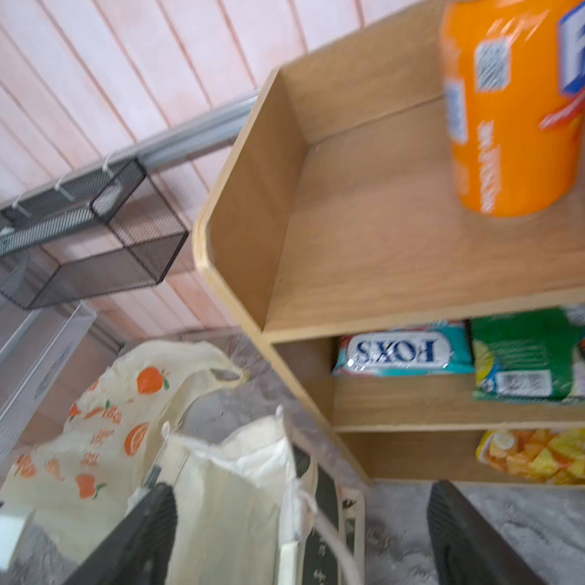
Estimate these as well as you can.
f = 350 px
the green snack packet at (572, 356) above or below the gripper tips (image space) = above
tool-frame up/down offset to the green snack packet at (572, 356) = down 7 centimetres
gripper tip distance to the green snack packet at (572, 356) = 28 centimetres
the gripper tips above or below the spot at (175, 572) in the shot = above
